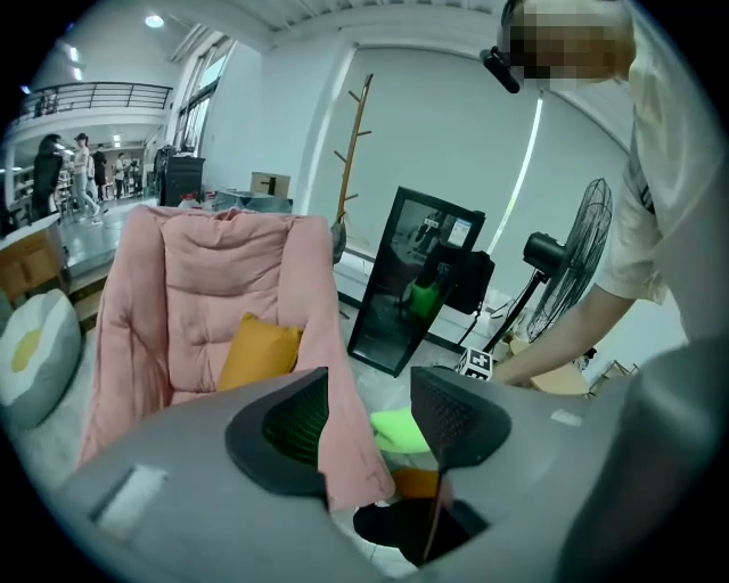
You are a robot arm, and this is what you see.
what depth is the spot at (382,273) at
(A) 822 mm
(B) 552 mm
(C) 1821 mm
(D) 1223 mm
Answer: (A) 822 mm
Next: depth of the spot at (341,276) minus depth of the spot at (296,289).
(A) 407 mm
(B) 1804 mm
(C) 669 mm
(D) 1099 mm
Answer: (D) 1099 mm
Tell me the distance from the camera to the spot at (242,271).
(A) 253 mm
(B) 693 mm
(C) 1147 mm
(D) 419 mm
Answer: (D) 419 mm
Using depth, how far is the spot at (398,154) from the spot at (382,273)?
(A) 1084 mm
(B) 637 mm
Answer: (A) 1084 mm
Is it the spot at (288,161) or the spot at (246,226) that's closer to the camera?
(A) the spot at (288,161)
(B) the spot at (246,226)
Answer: (B) the spot at (246,226)
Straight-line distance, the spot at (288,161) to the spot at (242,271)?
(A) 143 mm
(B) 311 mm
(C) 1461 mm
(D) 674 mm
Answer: (C) 1461 mm
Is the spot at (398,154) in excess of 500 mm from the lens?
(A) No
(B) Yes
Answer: (B) Yes
